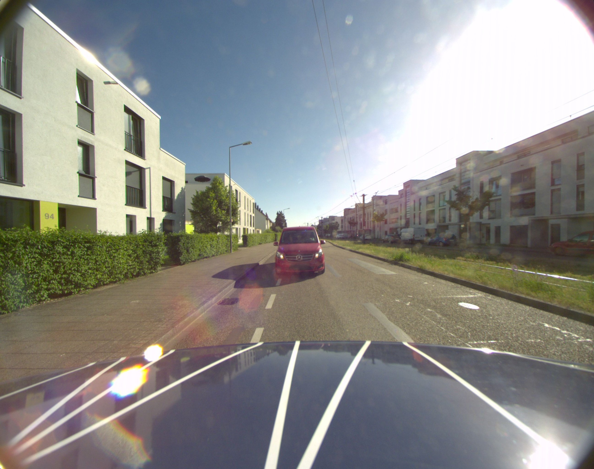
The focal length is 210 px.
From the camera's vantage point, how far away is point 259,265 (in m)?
11.3

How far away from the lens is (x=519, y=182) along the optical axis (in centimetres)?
2453

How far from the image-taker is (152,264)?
7.48 metres

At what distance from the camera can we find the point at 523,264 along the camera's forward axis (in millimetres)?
10483

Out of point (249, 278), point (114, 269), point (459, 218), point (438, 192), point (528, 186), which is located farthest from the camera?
point (438, 192)

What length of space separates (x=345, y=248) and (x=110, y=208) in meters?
17.2

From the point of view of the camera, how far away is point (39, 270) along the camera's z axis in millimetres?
4237

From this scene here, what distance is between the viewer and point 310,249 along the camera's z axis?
25.8ft

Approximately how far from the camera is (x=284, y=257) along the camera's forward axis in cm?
752

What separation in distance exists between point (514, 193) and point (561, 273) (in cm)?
2257

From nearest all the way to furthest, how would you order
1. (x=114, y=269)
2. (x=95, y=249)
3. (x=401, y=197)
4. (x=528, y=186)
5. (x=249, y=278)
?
(x=95, y=249), (x=114, y=269), (x=249, y=278), (x=528, y=186), (x=401, y=197)

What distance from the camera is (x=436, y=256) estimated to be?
14.2 m

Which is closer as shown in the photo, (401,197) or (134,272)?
(134,272)

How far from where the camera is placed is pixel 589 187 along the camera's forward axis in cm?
1800

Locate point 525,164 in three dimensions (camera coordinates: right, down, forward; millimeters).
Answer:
(25019, -7989, 22933)

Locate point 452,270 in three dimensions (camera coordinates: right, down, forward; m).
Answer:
(5.96, 1.29, 8.06)

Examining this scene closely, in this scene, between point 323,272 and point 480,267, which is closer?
point 323,272

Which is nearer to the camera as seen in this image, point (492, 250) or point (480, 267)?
point (480, 267)

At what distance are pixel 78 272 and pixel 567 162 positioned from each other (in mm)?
34532

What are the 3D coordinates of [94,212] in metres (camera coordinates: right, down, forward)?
(-9.00, -1.08, 9.21)

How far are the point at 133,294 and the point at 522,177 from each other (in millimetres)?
37007

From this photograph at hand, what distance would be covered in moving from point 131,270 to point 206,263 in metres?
4.59

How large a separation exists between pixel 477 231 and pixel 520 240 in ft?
12.8
